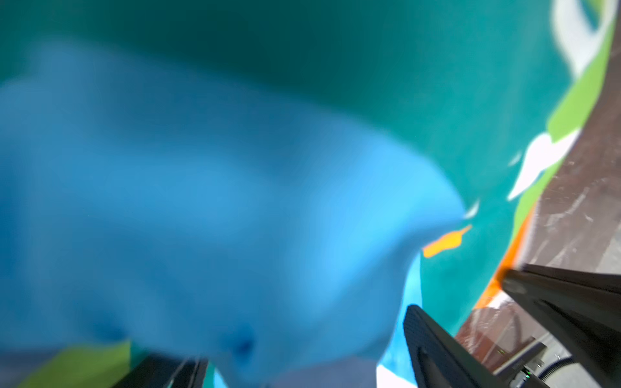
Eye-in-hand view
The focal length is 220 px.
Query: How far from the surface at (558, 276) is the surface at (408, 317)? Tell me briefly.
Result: Roughly 4.2 inches.
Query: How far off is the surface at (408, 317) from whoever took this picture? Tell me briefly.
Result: 3.6 inches, roughly.
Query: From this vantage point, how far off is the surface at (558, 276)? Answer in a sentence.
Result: The depth is 4.9 inches.
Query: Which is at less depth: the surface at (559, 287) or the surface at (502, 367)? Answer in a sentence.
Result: I'd say the surface at (559, 287).
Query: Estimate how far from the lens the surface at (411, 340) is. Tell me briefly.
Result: Roughly 3.5 inches from the viewpoint.
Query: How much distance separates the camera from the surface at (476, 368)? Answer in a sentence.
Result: Its depth is about 2.4 inches.
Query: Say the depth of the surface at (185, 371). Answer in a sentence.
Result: It's roughly 3.0 inches from the lens.
